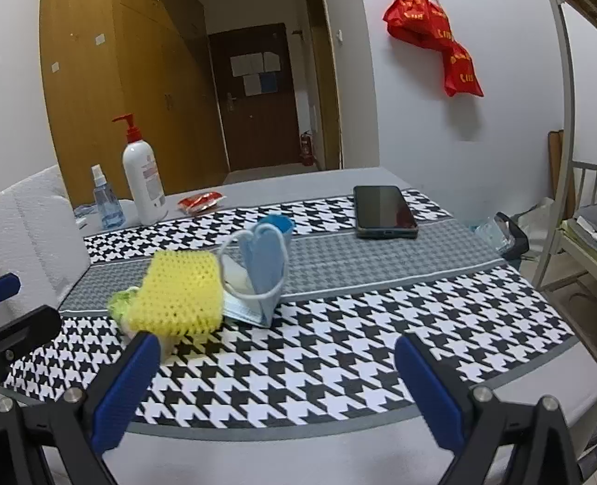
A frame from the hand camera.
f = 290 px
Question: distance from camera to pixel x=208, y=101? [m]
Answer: Pixel x=208, y=101 sits about 3.05 metres away.

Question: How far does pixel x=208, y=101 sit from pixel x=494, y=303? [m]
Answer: About 3.58 metres apart.

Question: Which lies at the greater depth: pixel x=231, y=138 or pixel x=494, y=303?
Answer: That would be pixel x=231, y=138.

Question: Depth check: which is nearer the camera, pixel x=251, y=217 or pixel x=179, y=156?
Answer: Pixel x=251, y=217 is closer.

